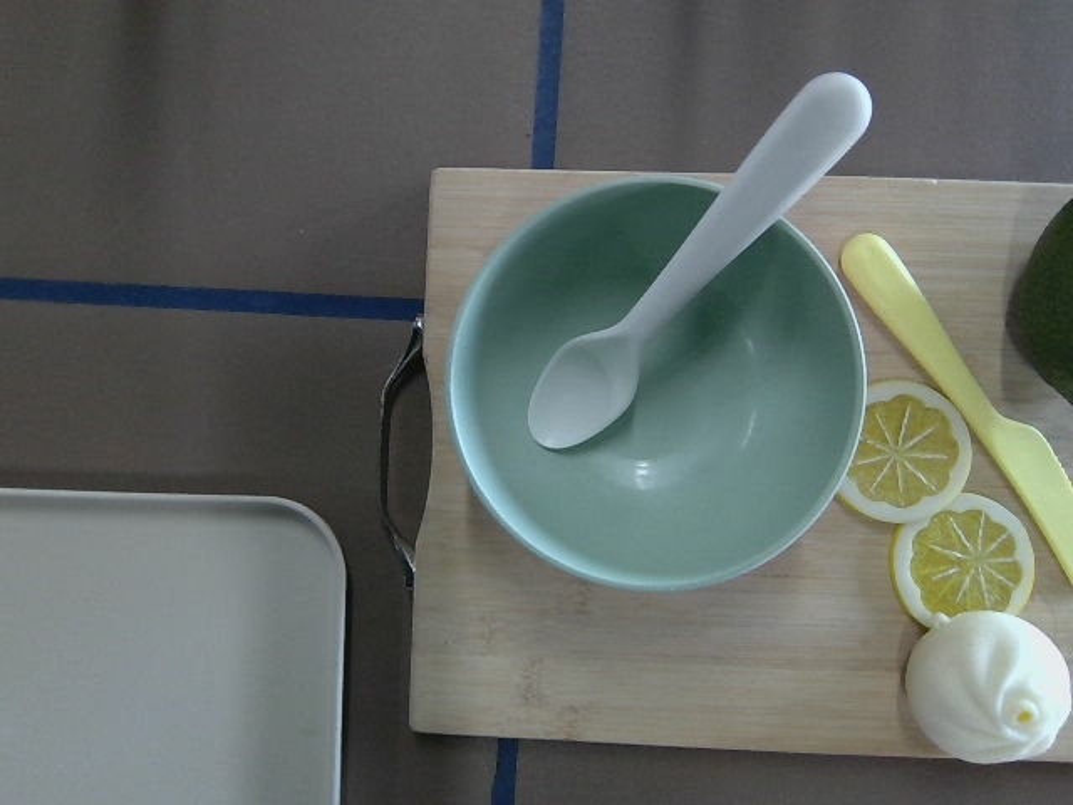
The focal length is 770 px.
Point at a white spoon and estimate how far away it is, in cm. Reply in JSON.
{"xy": [587, 386], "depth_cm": 29.1}
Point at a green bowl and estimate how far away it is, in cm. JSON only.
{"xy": [728, 457], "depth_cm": 29.2}
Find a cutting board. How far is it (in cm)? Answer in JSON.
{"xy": [783, 658], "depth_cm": 32.2}
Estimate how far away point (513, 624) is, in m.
0.325
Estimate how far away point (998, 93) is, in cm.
33.7
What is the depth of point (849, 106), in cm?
22.4
